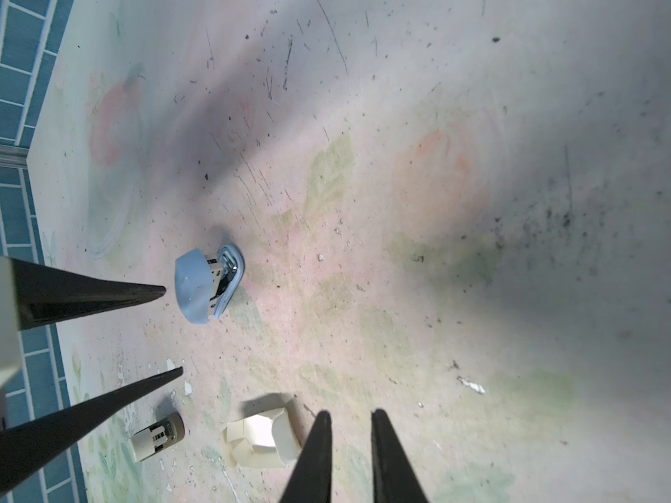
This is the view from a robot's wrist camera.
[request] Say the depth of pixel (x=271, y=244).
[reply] 19.5cm
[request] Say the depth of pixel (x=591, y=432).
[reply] 9.8cm
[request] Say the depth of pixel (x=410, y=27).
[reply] 13.1cm
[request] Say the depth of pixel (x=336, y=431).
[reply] 17.0cm
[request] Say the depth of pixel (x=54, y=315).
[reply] 15.5cm
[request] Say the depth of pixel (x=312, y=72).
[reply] 16.6cm
